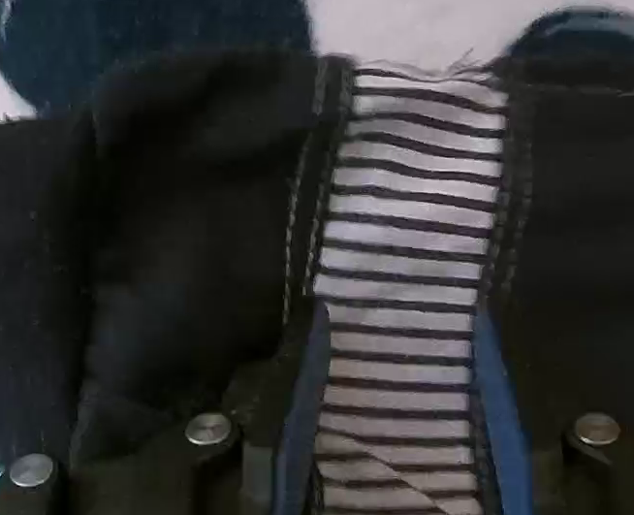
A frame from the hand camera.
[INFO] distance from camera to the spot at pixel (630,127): 14.6 cm
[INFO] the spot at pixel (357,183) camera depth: 13.4 cm
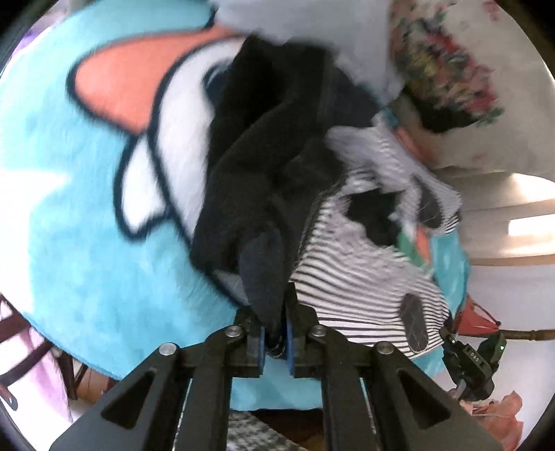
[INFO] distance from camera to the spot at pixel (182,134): 11.3 cm
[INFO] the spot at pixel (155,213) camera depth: 10.4 cm
